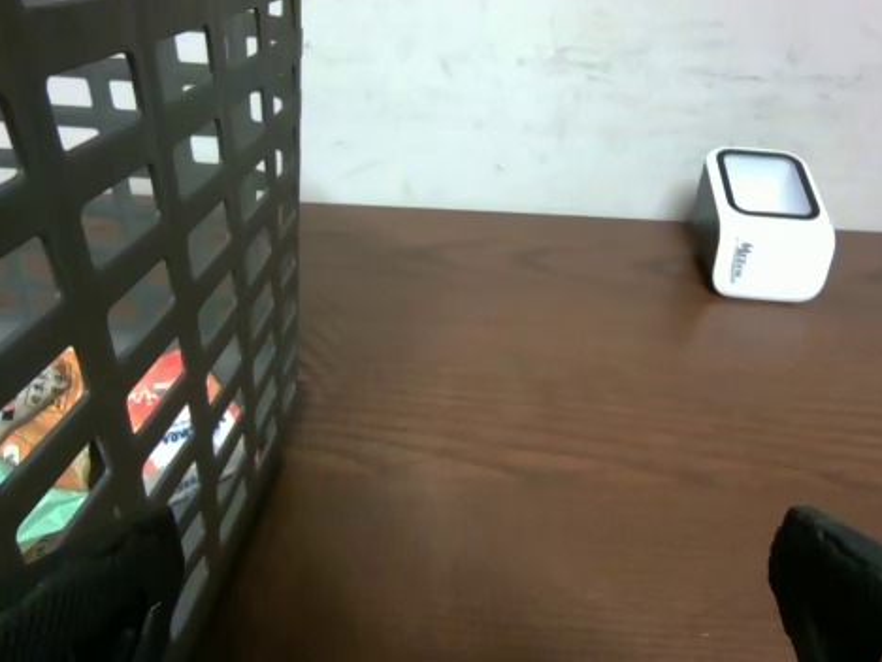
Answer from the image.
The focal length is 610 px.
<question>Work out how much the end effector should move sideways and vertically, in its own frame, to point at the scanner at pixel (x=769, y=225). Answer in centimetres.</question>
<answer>right by 22.6, down by 6.5</answer>
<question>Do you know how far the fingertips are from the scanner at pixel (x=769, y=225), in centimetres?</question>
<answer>44.7</answer>
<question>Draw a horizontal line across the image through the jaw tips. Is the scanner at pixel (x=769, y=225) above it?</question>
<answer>yes</answer>
